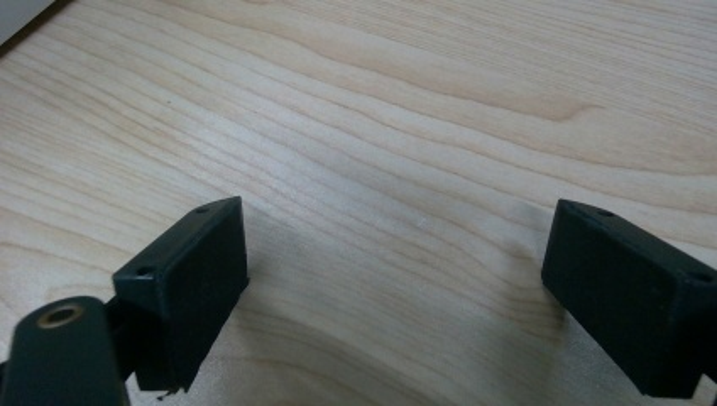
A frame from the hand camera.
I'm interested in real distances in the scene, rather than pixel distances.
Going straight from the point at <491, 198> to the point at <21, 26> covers 187 mm.
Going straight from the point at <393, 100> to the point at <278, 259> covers 68 mm.
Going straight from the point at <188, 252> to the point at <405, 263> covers 58 mm.
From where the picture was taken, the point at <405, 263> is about 102 mm away.
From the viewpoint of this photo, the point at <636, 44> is 141 mm away.
